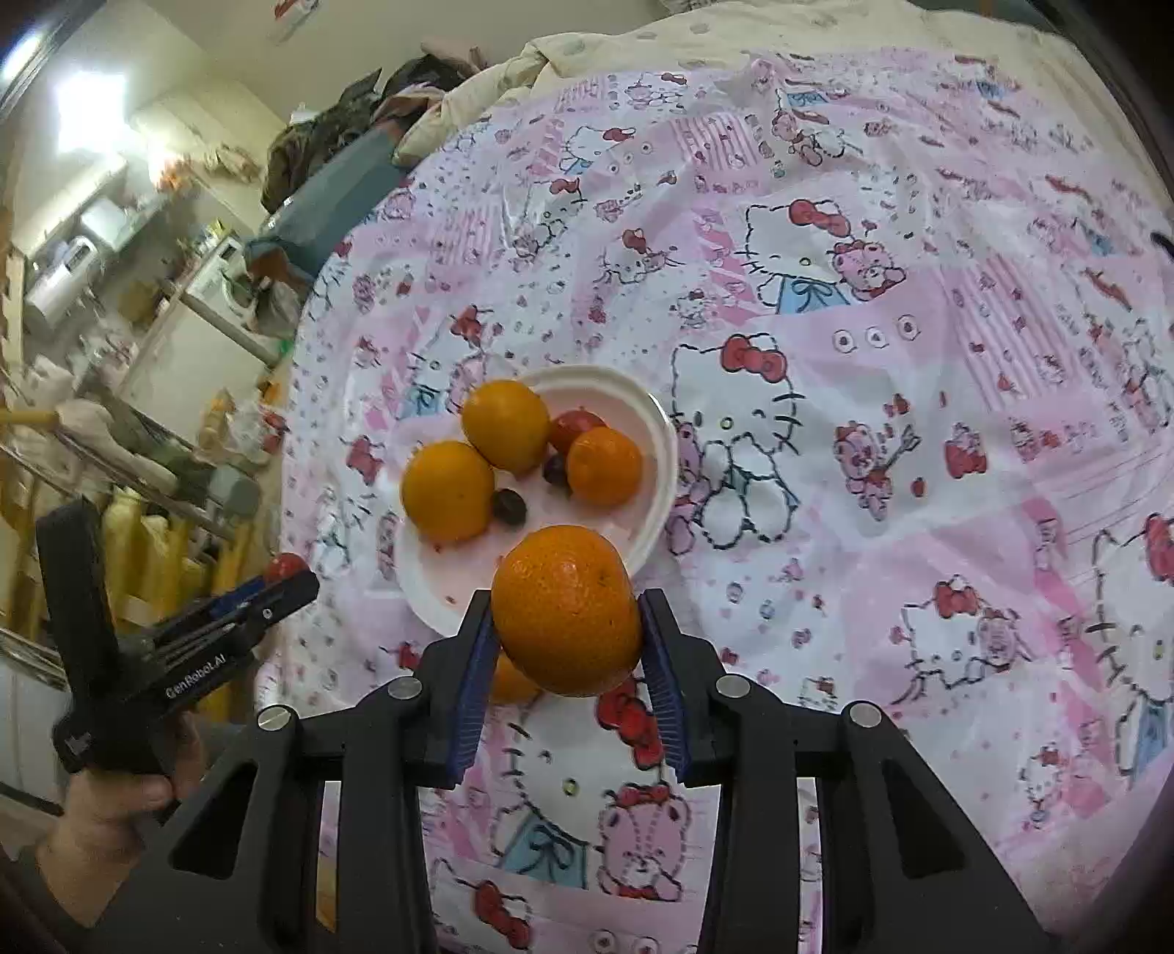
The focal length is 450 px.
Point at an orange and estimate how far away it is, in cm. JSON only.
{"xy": [564, 604], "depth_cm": 9.7}
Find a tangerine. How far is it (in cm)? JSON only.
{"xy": [605, 461], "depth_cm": 24.4}
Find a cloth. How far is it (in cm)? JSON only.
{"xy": [886, 286], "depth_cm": 21.3}
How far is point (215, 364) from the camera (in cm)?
189.6
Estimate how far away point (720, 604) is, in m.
0.199
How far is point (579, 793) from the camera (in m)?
0.192
